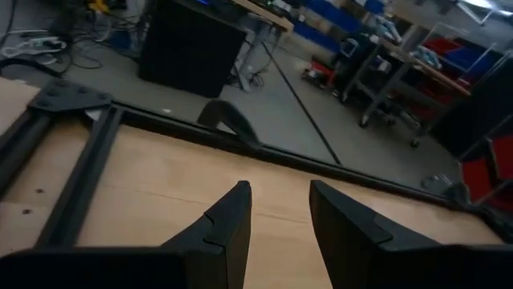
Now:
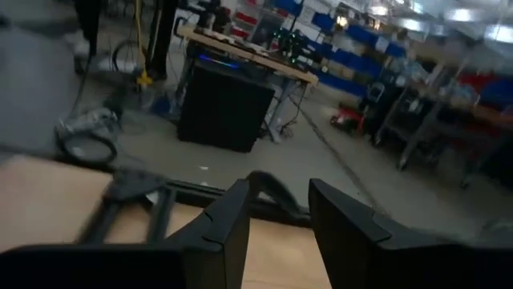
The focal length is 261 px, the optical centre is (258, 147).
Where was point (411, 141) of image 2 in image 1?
[376, 100]
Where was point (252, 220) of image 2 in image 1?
[208, 149]
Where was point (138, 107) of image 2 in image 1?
[92, 38]
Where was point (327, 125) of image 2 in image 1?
[298, 78]
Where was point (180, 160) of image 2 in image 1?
[141, 100]
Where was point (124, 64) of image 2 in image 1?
out of view
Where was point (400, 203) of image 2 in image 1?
[357, 157]
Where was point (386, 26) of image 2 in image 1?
out of view
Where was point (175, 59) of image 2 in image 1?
out of view
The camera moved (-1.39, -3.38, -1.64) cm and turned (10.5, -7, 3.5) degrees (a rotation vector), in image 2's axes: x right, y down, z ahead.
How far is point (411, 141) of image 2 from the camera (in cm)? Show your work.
Match in image 1: (376, 100)
Lens distortion: small
Corrected for the turn = (376, 100) rotated by (-10.5, 7, -3.5) degrees = (412, 138)
Disparity in y = 138 - 141 = -3 px, too small to triangulate
Depth by eye ~ 321.2 cm
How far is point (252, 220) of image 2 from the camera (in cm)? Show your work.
Match in image 1: (208, 149)
Lens distortion: small
Corrected for the turn = (208, 149) rotated by (-10.5, 7, -3.5) degrees = (242, 199)
Disparity in y = 199 - 220 = -21 px
Pixels from centre = 199 - 147 = 52 px
Depth = (focal length * move down - pixels from centre * move ahead) / disparity = (261 * (-3.38) - 52 * (-1.64)) / (-21) = (-882.18 - (-85.28)) / (-21) = -796.9 / (-21) = 37.9 cm
